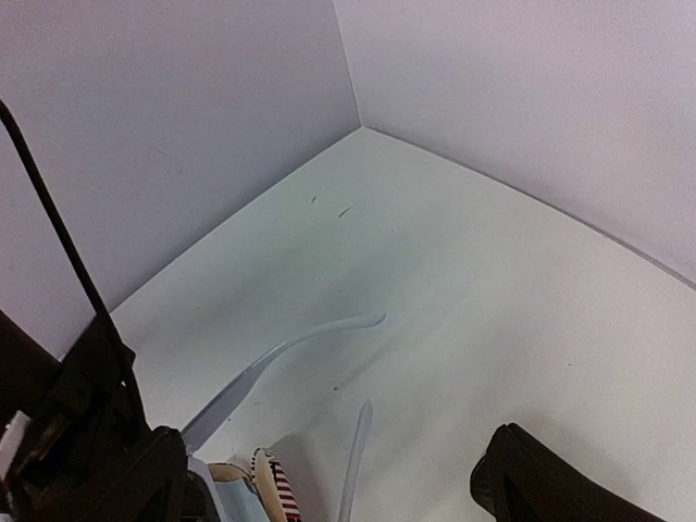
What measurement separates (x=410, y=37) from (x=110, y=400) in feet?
1.830

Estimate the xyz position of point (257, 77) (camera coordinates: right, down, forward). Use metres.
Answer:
(-0.128, -0.283, 0.518)

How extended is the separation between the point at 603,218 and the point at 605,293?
121 millimetres

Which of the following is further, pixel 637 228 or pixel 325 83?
pixel 325 83

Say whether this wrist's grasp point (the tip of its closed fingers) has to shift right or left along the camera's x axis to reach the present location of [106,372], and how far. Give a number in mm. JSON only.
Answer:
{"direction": "left", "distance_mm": 100}

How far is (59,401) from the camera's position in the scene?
97 mm

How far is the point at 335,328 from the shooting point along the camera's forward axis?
416 mm

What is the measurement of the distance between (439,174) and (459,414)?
1.183ft

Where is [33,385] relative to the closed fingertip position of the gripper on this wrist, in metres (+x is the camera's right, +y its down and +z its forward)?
(-0.110, -0.007, 0.005)

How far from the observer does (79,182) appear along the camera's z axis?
406 millimetres

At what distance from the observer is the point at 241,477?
12.20 inches

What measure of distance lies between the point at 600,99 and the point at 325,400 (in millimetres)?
452

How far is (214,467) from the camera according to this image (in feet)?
0.996

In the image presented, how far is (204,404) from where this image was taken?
0.385 m

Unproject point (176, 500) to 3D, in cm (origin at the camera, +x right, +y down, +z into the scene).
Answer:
(-4.9, 7.2, 8.9)

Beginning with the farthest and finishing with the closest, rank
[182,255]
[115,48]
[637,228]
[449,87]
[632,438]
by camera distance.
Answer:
[182,255] > [449,87] > [637,228] > [115,48] > [632,438]

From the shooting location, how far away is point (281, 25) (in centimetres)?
49.5

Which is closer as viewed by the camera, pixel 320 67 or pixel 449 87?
pixel 449 87

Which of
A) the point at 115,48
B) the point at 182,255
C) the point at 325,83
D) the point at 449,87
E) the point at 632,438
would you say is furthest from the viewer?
the point at 325,83

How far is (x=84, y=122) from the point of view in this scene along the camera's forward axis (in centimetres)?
37.4

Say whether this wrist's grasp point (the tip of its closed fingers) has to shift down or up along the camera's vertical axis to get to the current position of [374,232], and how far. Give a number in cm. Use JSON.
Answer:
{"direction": "up", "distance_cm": 9.2}

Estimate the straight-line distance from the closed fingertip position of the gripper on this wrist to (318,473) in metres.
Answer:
0.268

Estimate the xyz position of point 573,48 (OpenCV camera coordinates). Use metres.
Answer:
(0.258, -0.236, 0.312)

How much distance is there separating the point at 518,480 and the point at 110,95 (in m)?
0.528

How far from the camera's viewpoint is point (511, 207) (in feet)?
1.564

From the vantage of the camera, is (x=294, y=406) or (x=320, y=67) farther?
(x=320, y=67)

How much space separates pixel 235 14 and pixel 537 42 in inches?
15.87
